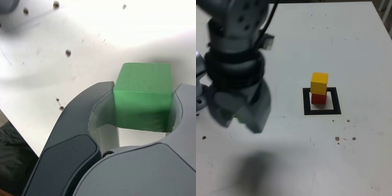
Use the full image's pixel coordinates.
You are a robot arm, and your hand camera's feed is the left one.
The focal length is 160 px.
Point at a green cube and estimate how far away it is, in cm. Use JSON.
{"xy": [143, 94], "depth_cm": 10.1}
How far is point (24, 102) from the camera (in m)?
0.33
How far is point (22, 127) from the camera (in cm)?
37.8
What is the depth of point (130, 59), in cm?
23.9
